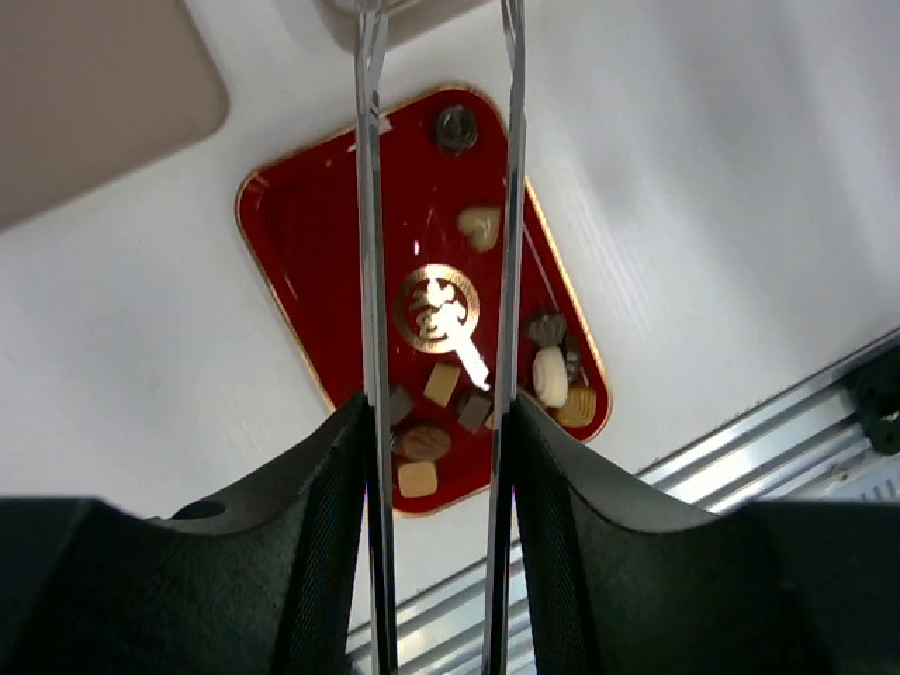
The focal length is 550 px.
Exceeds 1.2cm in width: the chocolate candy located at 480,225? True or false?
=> True
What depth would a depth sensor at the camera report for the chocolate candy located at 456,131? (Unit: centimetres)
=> 32.5
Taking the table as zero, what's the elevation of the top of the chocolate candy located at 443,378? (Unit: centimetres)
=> 1.6
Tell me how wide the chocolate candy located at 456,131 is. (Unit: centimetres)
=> 2.5
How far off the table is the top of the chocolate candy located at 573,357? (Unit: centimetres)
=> 1.9
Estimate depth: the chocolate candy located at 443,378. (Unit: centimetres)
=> 34.9
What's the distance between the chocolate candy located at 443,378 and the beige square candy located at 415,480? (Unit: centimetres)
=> 7.1
